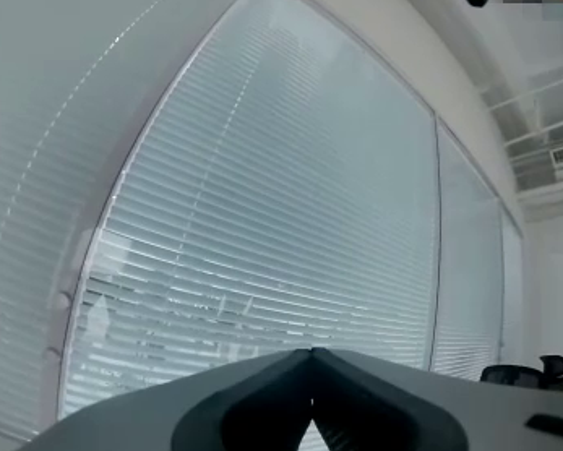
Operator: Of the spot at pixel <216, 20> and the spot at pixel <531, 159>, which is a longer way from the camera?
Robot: the spot at pixel <531, 159>
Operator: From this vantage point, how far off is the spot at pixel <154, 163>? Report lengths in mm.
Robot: 483 millimetres
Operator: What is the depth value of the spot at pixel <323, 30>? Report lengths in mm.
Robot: 821 millimetres
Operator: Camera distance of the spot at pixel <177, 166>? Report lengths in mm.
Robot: 504 millimetres
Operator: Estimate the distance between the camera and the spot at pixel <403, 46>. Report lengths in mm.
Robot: 1122 millimetres
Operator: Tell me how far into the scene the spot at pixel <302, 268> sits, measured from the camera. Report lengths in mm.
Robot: 598 millimetres
